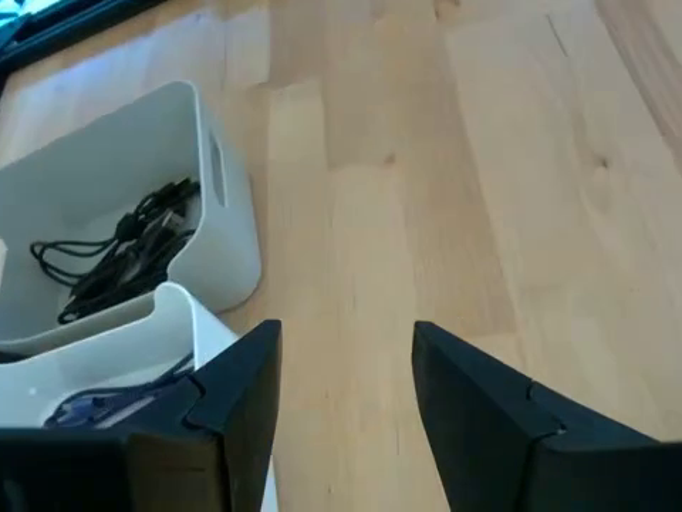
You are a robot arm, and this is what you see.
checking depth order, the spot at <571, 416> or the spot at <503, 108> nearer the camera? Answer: The spot at <571, 416>
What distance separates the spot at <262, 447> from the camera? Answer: 0.08 metres
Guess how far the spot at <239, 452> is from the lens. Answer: 0.07 metres
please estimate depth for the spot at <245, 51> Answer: 0.42 metres
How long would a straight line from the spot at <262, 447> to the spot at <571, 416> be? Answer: 0.05 metres
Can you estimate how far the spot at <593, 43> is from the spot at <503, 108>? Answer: 0.07 metres
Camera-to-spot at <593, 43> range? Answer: 0.30 metres
